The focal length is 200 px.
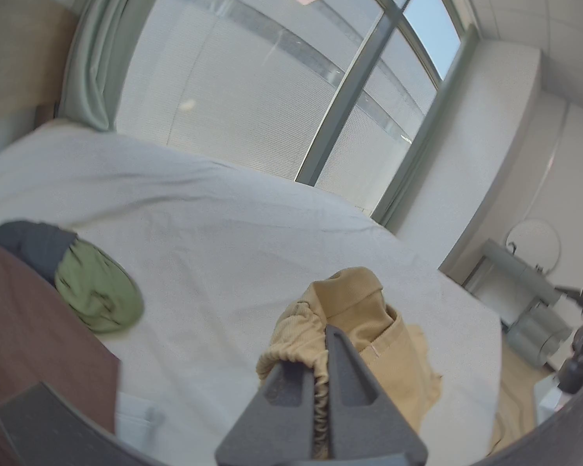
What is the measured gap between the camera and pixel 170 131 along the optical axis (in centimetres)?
98.9

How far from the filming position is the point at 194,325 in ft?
0.849

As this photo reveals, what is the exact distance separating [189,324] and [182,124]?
3.784 ft

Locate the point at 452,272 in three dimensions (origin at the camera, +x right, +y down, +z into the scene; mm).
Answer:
(1909, 502, 1961)

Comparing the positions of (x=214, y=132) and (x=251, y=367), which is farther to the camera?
(x=214, y=132)

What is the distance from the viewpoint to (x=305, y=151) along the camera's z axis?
1.479 metres

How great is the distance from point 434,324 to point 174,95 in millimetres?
1518

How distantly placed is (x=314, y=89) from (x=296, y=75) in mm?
163

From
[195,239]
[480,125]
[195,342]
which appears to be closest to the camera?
[195,342]

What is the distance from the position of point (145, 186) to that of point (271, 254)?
1.277 feet

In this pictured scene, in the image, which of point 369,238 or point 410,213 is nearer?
point 369,238

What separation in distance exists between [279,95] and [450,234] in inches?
74.03

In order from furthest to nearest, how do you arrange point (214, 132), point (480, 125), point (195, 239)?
point (480, 125)
point (214, 132)
point (195, 239)

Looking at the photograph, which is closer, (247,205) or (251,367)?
(251,367)

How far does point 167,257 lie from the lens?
0.337m

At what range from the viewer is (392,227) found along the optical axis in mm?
2009

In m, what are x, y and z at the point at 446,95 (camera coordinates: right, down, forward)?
(1.515, -1.376, 1.398)

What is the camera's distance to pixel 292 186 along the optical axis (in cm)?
120.8

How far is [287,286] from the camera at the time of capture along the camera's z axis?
413 millimetres

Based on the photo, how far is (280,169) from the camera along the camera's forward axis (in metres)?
1.469

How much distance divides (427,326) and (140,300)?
0.634 m

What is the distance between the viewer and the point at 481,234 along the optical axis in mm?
1681

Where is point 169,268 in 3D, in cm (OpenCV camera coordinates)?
(-20.8, 6.1, 32.1)
